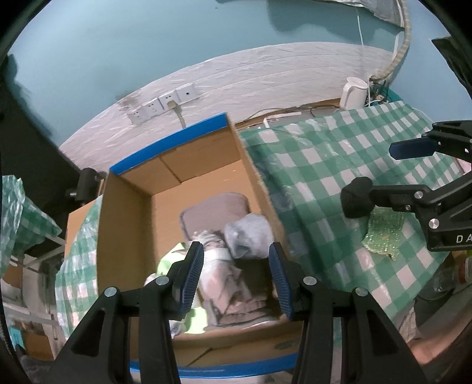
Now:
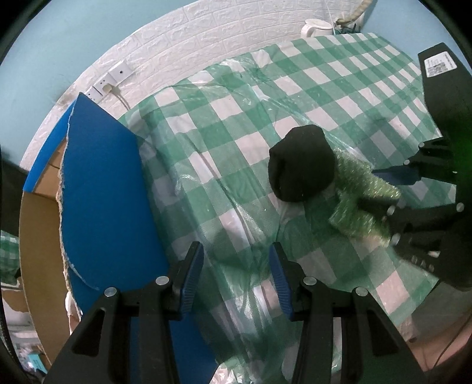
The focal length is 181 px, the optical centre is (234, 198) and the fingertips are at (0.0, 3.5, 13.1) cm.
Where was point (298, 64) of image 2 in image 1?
[352, 130]
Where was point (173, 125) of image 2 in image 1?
[281, 160]
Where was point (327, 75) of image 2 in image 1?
[369, 141]
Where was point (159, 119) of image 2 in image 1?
[268, 153]
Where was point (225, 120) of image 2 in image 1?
[313, 164]
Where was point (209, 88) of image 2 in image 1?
[299, 139]
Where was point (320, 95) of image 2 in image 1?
[365, 156]
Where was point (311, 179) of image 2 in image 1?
[366, 206]
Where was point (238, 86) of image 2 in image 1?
[319, 143]
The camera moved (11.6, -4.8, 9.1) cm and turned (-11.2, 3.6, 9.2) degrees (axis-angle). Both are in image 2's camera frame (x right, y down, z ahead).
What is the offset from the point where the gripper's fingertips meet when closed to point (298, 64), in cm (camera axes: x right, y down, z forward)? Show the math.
Same point in image 1: (352, 130)
Lens distortion: too large to triangulate
Estimated depth ≈ 20.6 cm
Right of the camera ≈ 9.6 cm
Down from the camera ≈ -20.3 cm
Offset = (right, down, depth) - fingertips = (9.6, -20.3, 20.6) - (0.0, 3.5, 13.1) = (9.6, -23.8, 7.5) cm
Between the fingers? no
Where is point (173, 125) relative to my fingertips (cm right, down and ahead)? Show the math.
Same point in image 1: (281, 160)
Lens distortion: too large to triangulate
Estimated depth ≈ 19.3 cm
Right of the camera ≈ -7.2 cm
Down from the camera ≈ -8.6 cm
Offset = (right, down, depth) - fingertips = (-7.2, -8.6, 19.3) - (0.0, 3.5, 13.1) = (-7.2, -12.1, 6.2) cm
Between the fingers? no
